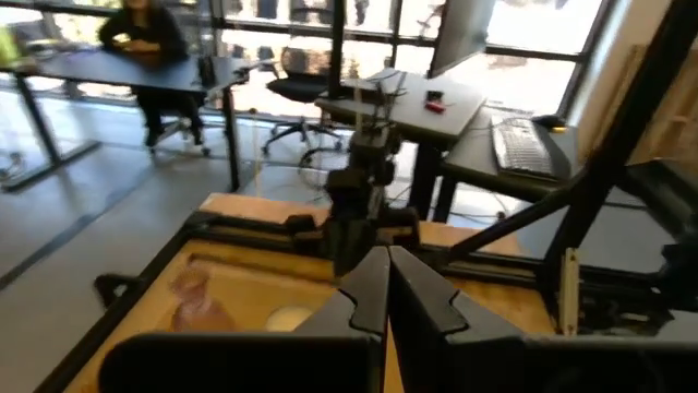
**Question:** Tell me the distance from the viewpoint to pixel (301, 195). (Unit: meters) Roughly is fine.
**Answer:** The depth is 2.49 m.

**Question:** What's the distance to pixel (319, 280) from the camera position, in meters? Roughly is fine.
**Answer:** Approximately 0.67 m.

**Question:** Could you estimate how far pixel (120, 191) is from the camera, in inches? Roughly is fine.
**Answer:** Depth: 93 in.

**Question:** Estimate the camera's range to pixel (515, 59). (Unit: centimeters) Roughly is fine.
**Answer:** Depth: 323 cm.

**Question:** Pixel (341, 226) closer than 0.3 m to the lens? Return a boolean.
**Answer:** False

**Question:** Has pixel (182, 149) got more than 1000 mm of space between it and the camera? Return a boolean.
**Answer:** True

